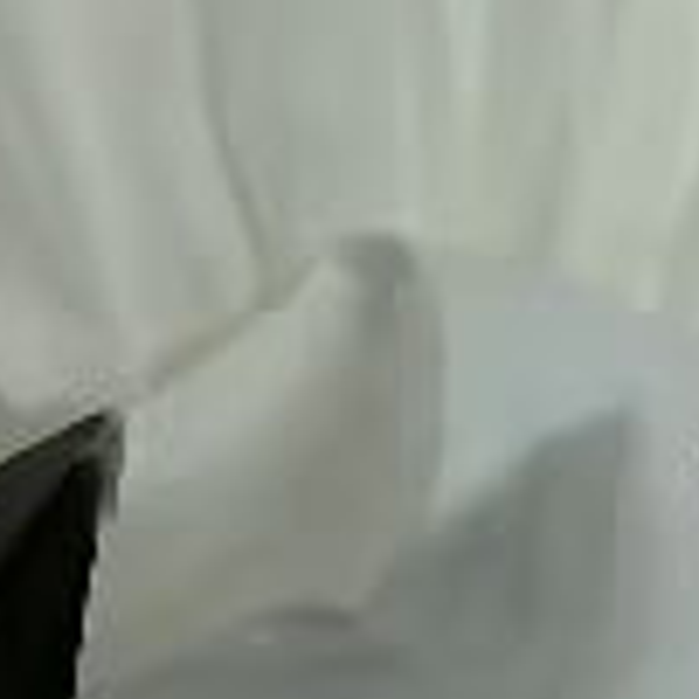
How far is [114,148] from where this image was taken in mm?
205

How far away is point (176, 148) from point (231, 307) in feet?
0.078

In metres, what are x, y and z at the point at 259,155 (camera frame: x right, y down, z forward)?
(-0.012, -0.025, 0.207)

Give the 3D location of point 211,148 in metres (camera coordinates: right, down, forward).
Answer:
(-0.018, -0.026, 0.205)

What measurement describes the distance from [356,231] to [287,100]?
0.82 inches

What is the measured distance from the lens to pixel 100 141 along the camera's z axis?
0.671 feet

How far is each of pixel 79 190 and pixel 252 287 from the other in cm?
2.7

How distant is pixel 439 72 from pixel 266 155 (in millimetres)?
25

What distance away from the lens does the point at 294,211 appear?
0.212 meters

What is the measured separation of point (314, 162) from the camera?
0.209 metres

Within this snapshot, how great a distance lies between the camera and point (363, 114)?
0.679ft

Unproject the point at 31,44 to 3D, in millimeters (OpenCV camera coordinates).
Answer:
(-39, -37, 195)

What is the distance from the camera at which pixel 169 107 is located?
0.202 meters

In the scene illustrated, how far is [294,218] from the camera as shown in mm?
212

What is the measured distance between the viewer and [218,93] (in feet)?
0.662

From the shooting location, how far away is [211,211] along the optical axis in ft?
0.690
